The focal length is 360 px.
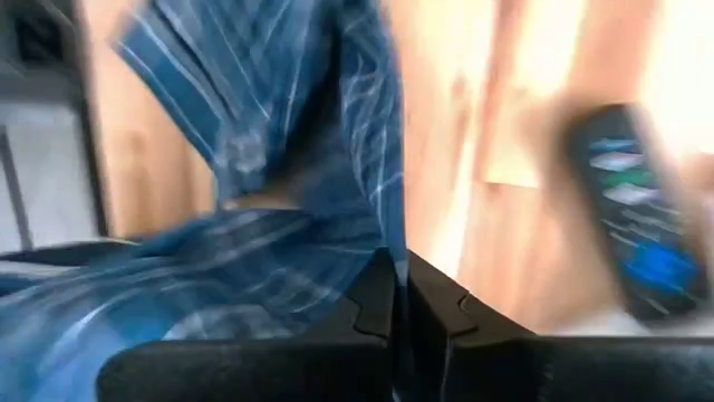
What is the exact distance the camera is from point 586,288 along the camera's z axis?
0.236 meters

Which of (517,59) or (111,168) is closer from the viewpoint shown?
(517,59)

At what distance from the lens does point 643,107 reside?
0.659ft

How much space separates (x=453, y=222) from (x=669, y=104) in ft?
0.448

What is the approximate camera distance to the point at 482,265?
0.820 feet

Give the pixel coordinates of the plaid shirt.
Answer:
(357, 241)

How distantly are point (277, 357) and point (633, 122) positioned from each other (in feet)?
0.785

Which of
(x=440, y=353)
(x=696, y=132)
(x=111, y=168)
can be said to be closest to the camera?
(x=440, y=353)

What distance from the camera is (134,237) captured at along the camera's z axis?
0.322 m

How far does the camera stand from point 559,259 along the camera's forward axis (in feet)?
0.773

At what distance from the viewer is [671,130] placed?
0.658 ft

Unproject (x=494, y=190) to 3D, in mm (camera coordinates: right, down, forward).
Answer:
(87, -8, 234)

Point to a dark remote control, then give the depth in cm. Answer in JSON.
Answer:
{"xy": [636, 212], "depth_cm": 20.8}

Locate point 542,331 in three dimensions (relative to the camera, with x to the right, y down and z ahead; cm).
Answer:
(12.7, 9.0, 25.2)

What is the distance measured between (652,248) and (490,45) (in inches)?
6.03

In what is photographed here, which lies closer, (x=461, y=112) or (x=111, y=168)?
(x=461, y=112)

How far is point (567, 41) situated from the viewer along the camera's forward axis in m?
0.201

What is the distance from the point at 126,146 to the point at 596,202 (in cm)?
35.1

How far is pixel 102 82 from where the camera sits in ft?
0.944
